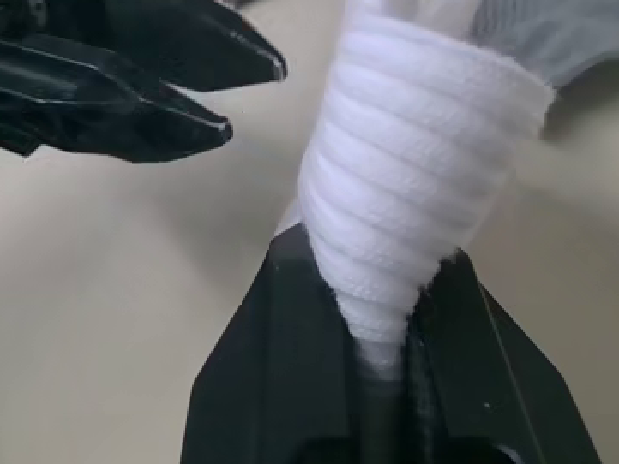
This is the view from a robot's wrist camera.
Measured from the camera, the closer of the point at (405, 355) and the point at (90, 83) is the point at (405, 355).
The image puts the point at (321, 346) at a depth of 6.3 centimeters.
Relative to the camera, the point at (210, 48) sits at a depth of 18.2 centimeters.
